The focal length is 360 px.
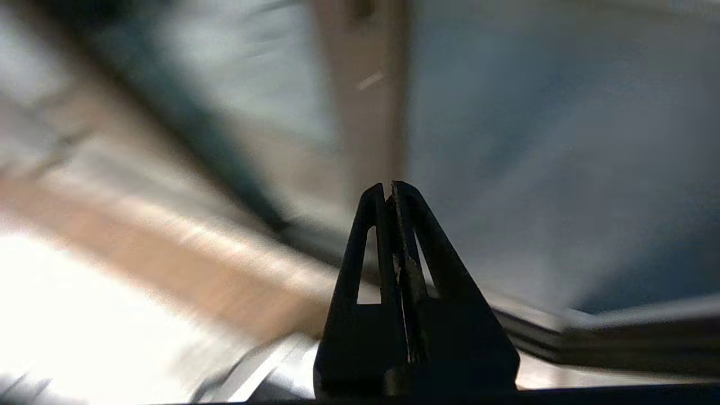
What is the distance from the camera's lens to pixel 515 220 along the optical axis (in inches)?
47.64

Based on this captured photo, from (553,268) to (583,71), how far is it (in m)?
0.79

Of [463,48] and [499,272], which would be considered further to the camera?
[463,48]

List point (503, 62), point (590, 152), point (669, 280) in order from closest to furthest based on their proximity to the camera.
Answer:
point (669, 280) < point (590, 152) < point (503, 62)

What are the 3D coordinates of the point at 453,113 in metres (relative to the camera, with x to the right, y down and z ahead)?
(0.341, -0.346, 1.389)

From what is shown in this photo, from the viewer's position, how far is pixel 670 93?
1288mm

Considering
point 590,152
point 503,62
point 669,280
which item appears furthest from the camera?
point 503,62

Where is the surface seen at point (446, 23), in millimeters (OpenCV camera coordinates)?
(351, -764, 1531)

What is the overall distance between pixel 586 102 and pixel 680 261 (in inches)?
24.15

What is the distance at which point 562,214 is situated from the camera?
119.2 cm

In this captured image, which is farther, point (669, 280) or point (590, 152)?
point (590, 152)

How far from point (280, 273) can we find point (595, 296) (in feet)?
3.23

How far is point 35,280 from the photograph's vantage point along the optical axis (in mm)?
1291

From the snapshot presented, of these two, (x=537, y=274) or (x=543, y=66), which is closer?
(x=537, y=274)

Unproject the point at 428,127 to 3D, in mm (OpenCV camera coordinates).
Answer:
(245, -293, 1381)

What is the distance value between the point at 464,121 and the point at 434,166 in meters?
0.22

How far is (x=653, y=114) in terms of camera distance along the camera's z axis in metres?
1.27

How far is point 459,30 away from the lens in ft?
5.00

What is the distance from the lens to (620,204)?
3.853 ft

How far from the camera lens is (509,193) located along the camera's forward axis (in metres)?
1.25

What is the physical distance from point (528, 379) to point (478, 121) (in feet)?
2.87

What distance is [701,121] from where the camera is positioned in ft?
4.04

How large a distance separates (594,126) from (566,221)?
38.6cm
